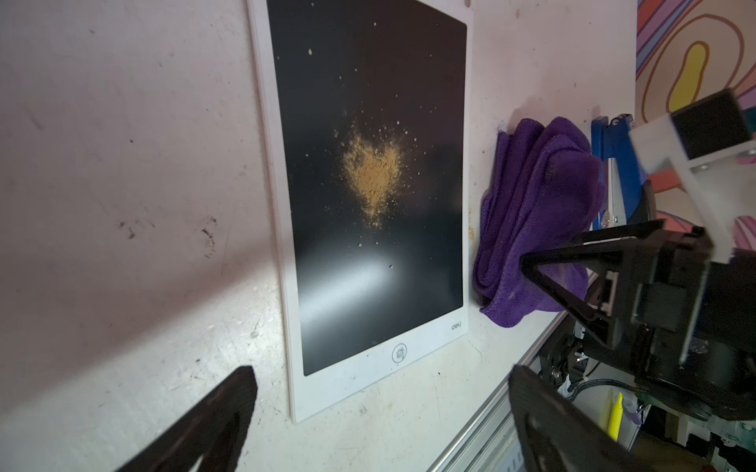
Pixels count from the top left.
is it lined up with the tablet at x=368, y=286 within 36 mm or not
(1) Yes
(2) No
(1)
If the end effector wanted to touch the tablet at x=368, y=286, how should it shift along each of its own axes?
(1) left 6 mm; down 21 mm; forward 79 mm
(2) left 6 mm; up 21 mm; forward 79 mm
(1)
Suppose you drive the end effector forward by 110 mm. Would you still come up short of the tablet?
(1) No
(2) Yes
(1)
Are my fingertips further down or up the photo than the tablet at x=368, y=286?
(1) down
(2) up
(1)
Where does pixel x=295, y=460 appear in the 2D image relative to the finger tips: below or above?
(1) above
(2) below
(2)
